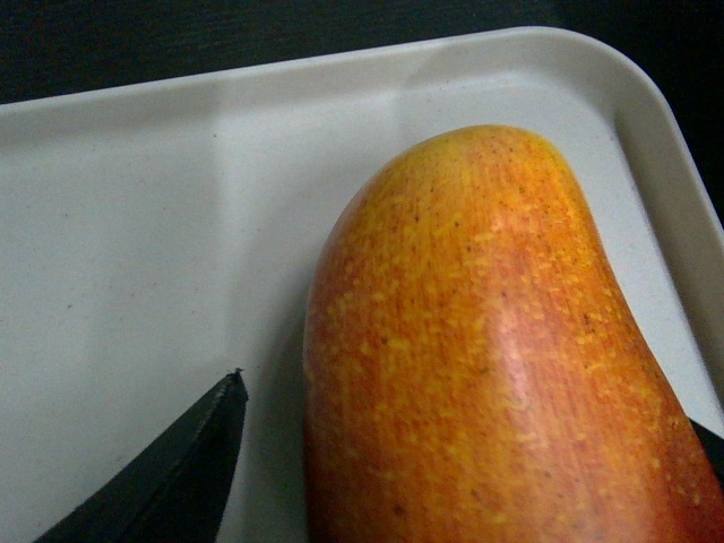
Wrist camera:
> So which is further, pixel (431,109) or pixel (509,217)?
pixel (431,109)
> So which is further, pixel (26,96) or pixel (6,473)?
pixel (26,96)
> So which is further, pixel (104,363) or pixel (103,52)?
pixel (103,52)
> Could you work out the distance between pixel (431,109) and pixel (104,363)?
0.105 metres
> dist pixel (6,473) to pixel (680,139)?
0.168 metres
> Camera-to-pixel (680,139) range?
0.105 metres
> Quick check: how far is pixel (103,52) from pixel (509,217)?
0.127 metres
